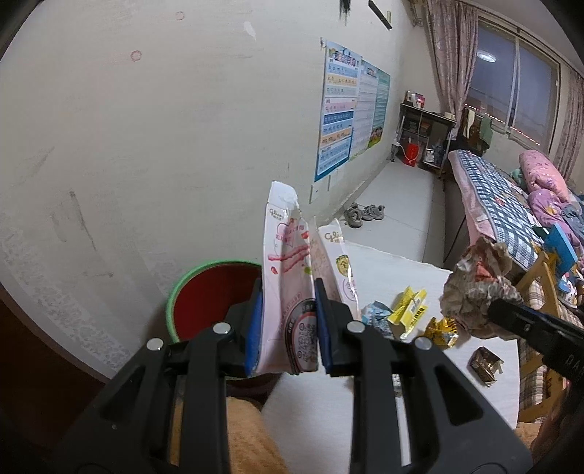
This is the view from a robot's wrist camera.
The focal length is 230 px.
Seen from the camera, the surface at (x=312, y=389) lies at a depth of 280 millimeters.
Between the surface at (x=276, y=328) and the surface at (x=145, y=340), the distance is 570 millimeters.
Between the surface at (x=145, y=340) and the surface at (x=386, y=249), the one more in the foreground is the surface at (x=145, y=340).
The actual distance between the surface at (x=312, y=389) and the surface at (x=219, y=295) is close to 296 millimeters.
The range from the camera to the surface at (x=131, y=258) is 366 millimeters.
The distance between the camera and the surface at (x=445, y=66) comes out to 1656 millimeters.
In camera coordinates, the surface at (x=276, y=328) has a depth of 101 millimeters.
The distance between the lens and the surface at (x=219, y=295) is 481 millimeters.
